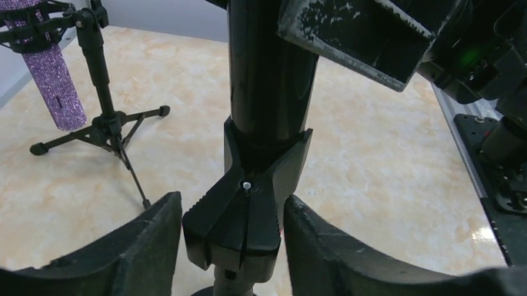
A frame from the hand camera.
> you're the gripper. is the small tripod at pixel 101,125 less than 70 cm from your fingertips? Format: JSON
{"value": true}
